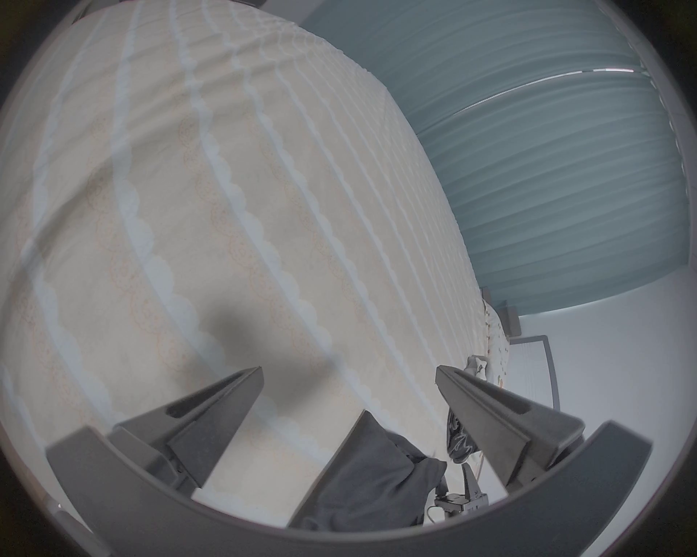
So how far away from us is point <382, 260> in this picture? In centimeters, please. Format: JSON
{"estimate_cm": 26.7}
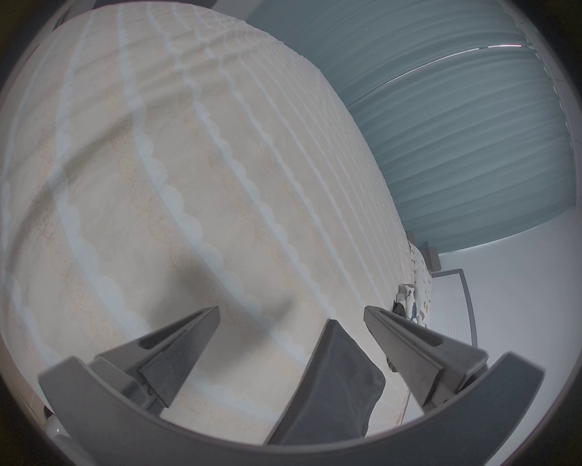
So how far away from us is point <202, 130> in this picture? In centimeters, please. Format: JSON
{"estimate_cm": 13.5}
